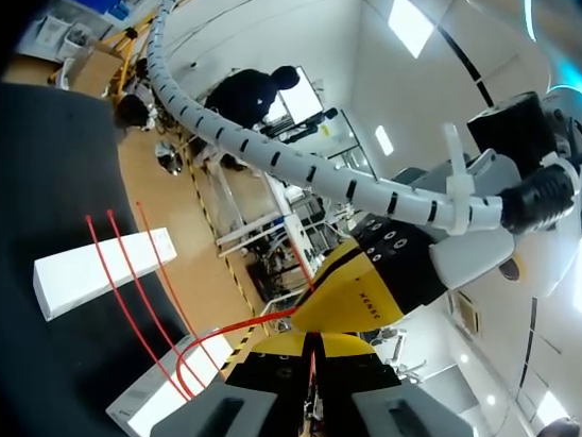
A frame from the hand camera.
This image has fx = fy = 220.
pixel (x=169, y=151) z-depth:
183 cm
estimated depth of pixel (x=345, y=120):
552 cm
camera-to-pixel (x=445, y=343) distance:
384 cm
